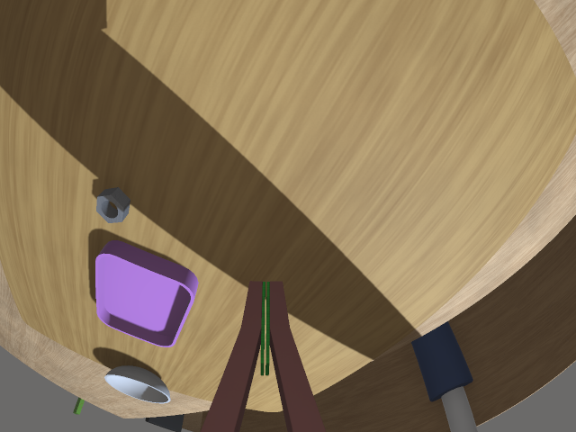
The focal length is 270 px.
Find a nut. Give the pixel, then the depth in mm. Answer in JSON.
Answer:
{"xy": [109, 209], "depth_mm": 143}

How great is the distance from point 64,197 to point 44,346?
357 millimetres

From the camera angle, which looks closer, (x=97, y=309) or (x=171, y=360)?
(x=97, y=309)

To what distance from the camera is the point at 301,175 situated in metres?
0.144

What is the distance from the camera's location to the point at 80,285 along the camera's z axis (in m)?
0.187

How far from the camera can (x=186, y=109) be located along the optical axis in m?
0.120

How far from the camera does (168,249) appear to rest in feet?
0.548

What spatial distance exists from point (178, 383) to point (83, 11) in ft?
1.325

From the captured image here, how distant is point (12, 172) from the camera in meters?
0.123

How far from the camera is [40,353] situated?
294 millimetres

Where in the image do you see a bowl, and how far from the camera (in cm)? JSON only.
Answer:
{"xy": [137, 387], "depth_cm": 28.8}

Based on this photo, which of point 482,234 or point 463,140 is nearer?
point 463,140

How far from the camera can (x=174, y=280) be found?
16.2 centimetres

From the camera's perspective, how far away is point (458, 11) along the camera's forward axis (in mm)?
95

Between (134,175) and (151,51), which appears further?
(134,175)

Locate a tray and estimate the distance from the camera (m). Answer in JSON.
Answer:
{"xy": [142, 293], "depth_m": 0.187}

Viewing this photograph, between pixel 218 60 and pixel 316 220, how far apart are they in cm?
10.3

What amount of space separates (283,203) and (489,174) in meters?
0.144

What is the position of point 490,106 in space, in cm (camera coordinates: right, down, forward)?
(12.6, -6.6, 12.4)

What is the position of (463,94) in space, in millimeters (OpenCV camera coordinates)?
(102, -68, 121)
